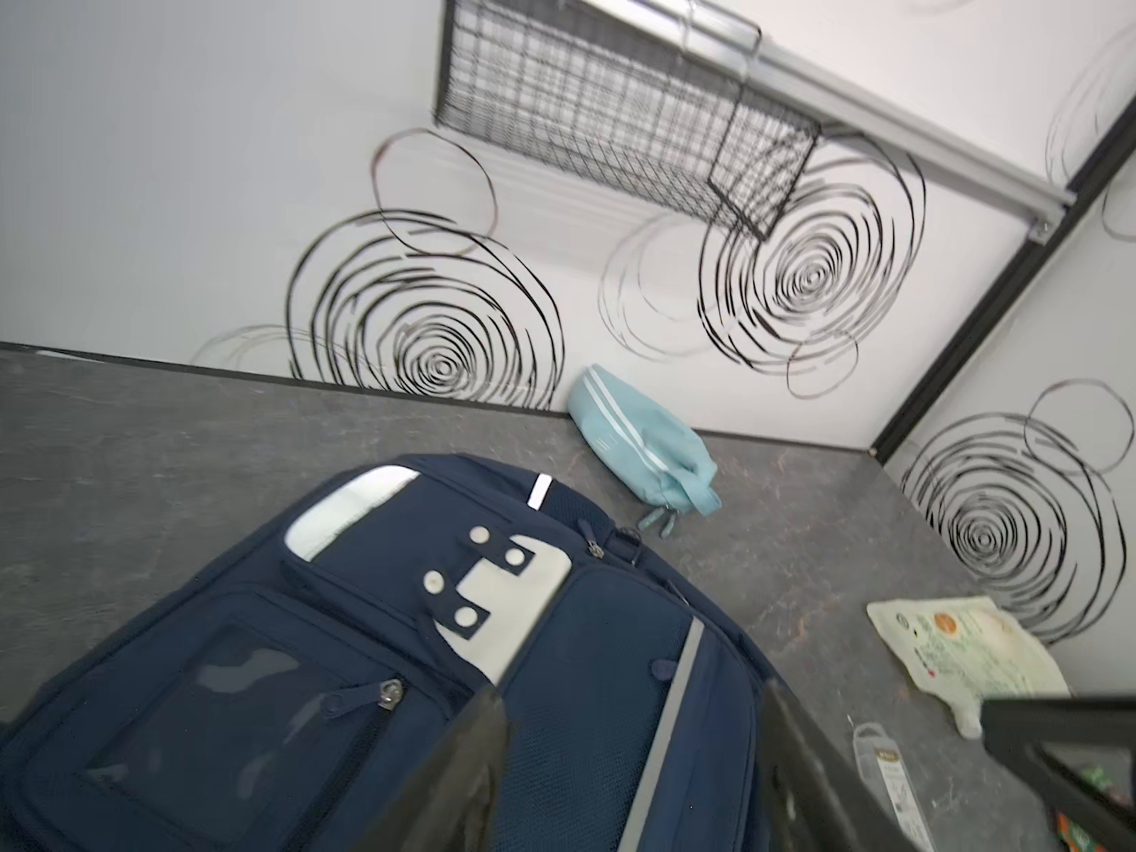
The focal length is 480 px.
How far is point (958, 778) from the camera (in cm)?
43.3
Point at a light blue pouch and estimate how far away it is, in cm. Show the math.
Location: (645, 445)
Edge pixels: (597, 366), (688, 512)
Span in pixels = √((688 - 597)² + (512 - 366)²) = 172 px
Physical span ≈ 21.7 cm
Depth = focal length × physical span / span in pixels = 480 × 21.7 / 172 = 60.6 cm
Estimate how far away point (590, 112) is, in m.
0.460
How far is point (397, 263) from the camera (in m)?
0.532
